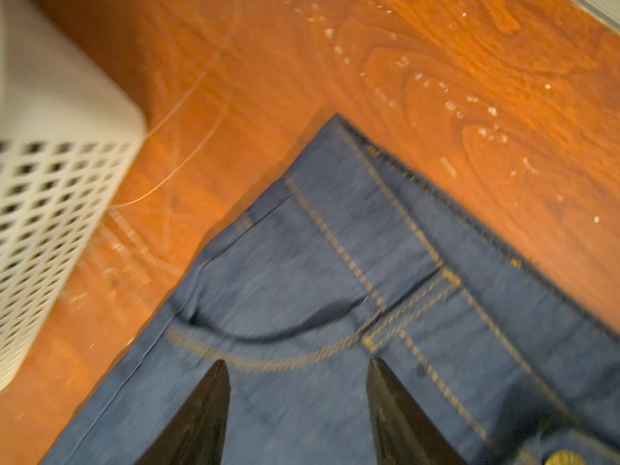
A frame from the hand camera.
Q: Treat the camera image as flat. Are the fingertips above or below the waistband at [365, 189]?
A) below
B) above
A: A)
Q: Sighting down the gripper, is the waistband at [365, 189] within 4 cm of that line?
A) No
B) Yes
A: A)
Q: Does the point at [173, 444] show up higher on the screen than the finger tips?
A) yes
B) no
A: B)
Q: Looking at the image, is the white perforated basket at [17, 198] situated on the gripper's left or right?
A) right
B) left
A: B)
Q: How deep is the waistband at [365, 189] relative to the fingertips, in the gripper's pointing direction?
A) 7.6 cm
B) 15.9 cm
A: A)
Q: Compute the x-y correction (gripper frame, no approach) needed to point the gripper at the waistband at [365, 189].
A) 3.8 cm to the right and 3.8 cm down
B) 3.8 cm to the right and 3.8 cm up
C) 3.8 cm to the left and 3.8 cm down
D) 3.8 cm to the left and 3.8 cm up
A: B)
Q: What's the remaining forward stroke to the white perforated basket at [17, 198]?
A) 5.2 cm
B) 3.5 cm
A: A)
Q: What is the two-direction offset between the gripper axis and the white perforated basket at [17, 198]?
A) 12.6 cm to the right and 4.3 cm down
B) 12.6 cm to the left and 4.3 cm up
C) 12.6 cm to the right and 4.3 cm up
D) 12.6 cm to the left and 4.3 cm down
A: B)
